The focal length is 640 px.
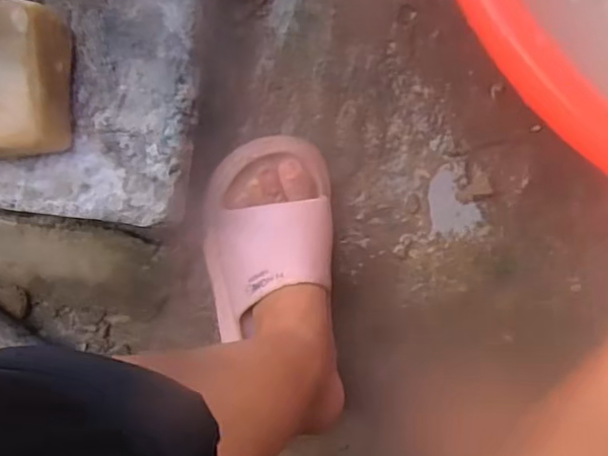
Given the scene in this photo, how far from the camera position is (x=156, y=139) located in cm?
45.4

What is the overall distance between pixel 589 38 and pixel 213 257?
1.080 feet

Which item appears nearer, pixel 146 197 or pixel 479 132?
pixel 146 197

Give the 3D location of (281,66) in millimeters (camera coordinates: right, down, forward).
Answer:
(-20, -134, 534)

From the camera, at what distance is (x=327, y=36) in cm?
54.0

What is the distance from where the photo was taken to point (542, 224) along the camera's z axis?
0.560 metres

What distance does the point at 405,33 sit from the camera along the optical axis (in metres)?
0.552

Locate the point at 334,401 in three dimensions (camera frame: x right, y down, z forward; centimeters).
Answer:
(2.4, 13.6, 49.8)

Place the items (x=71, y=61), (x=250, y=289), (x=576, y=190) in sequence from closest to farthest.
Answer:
(x=71, y=61) < (x=250, y=289) < (x=576, y=190)

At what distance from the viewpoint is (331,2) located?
53.7 cm

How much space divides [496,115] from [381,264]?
161 mm

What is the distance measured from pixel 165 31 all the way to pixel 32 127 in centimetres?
11.5

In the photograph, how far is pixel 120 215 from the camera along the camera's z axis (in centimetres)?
46.5

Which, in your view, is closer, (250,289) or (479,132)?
(250,289)

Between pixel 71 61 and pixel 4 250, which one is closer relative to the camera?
pixel 71 61

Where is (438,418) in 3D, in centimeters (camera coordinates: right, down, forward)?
(11.8, 16.9, 56.8)

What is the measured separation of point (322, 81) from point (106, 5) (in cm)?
18.5

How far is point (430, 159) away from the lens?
56.0 centimetres

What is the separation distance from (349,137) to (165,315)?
23.4 centimetres

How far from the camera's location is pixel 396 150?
561 millimetres

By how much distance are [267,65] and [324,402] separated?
275 mm

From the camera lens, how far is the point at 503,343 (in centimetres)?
56.7

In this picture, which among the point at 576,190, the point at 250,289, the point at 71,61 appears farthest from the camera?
the point at 576,190
